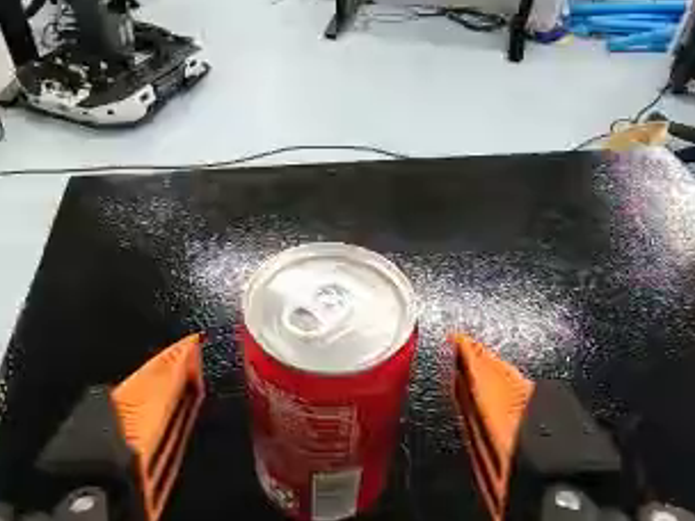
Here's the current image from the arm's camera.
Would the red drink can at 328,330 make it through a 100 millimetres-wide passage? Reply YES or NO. YES
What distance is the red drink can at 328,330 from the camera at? ~16.2 centimetres
